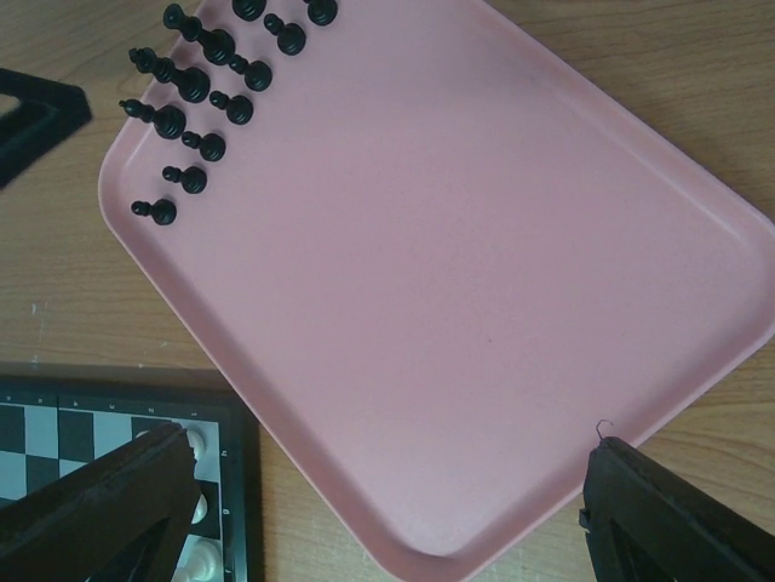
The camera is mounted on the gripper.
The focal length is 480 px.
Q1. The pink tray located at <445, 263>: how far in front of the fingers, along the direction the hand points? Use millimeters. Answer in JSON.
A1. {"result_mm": 137}

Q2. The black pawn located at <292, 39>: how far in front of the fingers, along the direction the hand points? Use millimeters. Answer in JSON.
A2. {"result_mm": 203}

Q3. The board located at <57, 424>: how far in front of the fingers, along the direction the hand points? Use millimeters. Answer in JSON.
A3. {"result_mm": 158}

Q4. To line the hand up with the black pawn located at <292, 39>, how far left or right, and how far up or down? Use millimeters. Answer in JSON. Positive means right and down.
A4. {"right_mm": -54, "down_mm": -83}

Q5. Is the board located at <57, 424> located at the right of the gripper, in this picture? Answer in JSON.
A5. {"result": false}

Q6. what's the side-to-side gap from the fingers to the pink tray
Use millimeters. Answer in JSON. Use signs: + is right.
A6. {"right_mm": 23}

